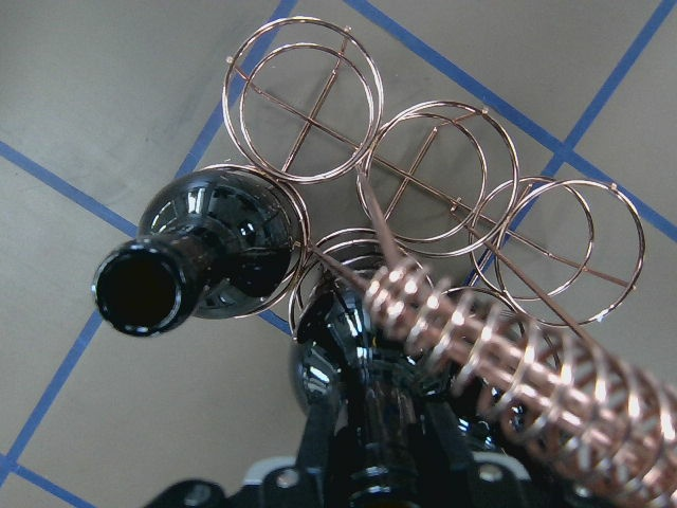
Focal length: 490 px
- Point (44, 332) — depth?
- 15.8 inches.
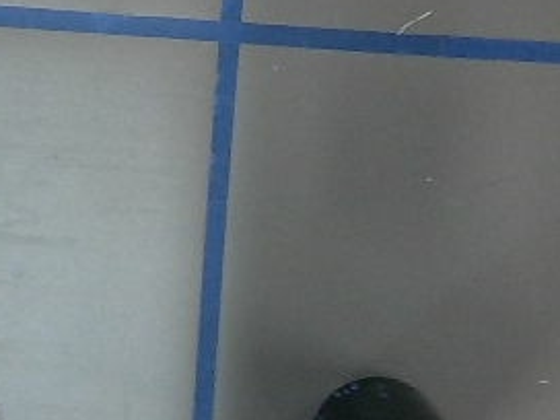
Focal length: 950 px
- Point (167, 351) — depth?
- 18.3 inches.
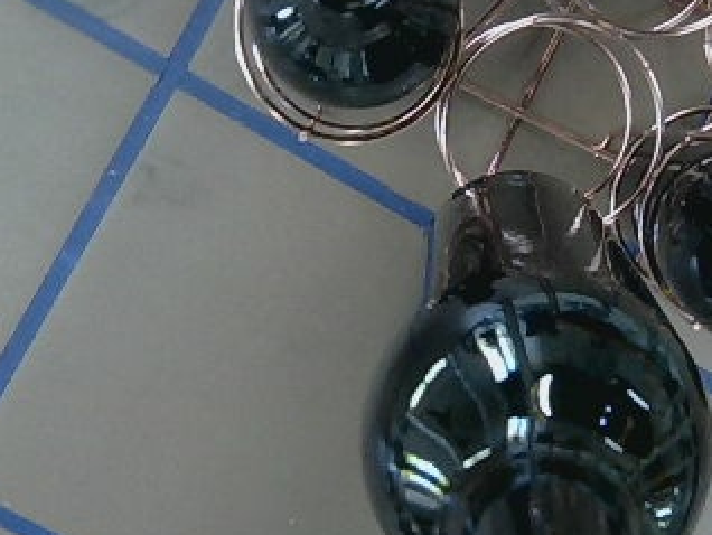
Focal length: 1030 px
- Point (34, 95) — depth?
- 20.1 inches.
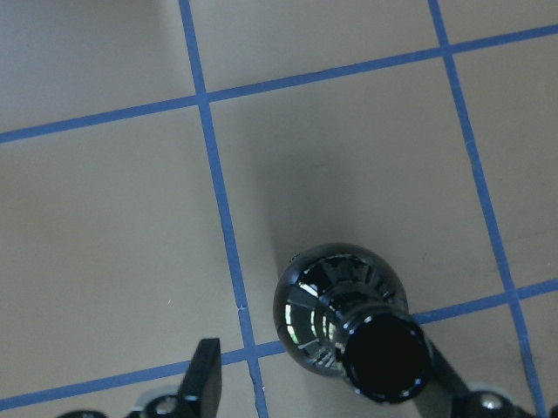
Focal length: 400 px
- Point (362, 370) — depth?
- 4.7 inches.
